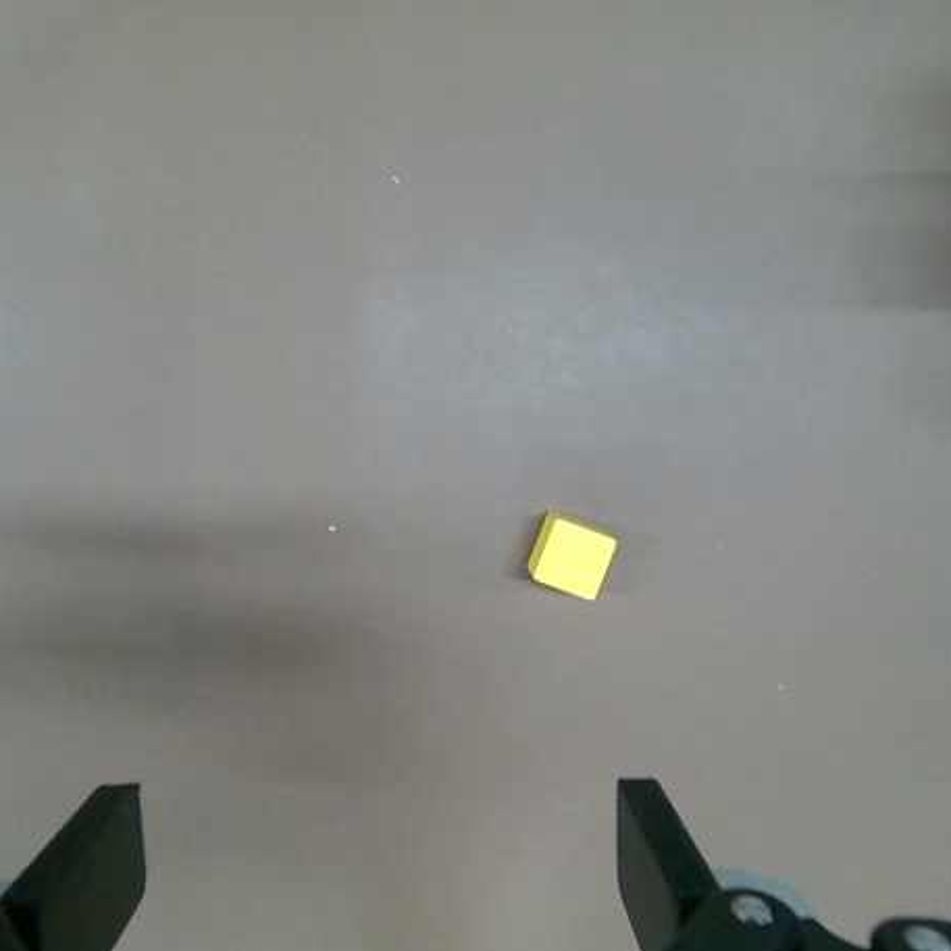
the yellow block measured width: 2.1 in.
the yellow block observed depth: 23.8 in.
